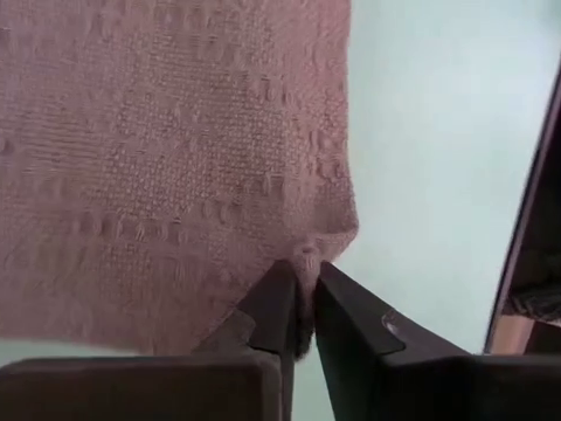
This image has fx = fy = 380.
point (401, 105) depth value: 20.1 cm.
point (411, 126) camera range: 20.7 cm.
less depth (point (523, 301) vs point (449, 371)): Point (449, 371).
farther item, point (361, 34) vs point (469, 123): Point (469, 123).
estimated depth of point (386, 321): 7.0 cm.
